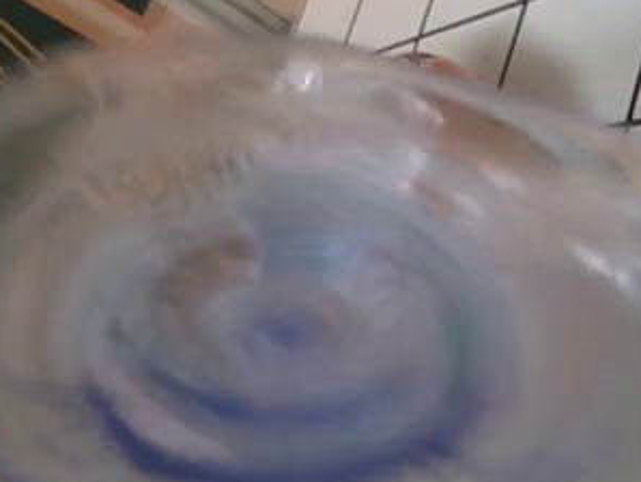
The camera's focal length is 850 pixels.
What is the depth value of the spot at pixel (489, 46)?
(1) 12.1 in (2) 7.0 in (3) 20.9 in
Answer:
(3)
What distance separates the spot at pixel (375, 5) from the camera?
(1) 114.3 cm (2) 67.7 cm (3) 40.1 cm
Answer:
(2)
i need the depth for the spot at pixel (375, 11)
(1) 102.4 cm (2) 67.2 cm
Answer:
(2)
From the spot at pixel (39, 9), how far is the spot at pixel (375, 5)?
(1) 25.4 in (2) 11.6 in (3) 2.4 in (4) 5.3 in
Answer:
(2)
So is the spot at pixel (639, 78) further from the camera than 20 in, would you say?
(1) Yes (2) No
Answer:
(2)
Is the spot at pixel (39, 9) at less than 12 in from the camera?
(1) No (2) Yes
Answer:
(1)
